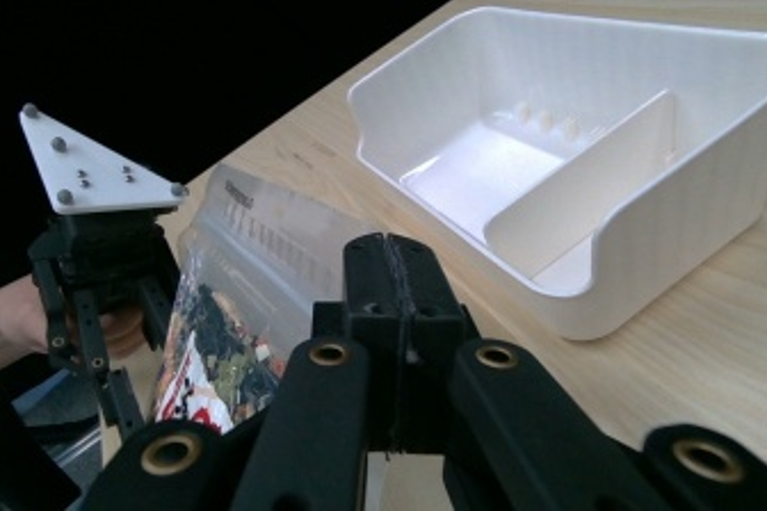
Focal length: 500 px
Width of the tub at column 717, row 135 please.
24.5 centimetres.
